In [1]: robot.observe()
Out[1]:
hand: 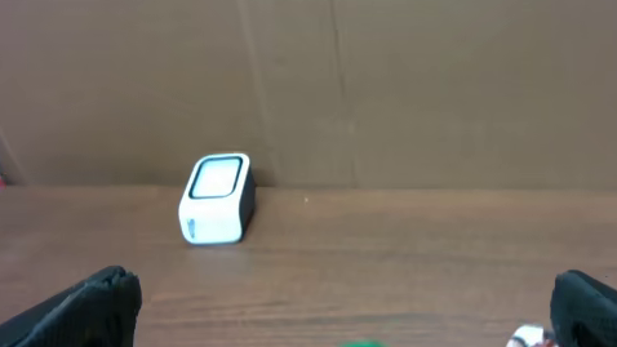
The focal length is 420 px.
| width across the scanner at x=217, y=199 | 0.105 metres |
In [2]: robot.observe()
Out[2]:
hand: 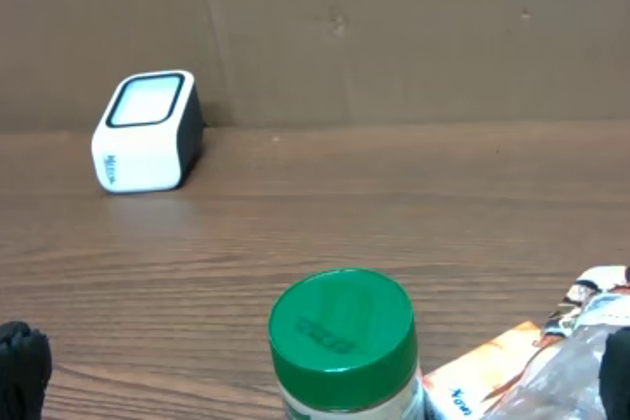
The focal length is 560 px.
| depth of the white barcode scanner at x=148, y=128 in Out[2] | 0.556 metres |
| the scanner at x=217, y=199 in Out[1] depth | 0.603 metres |
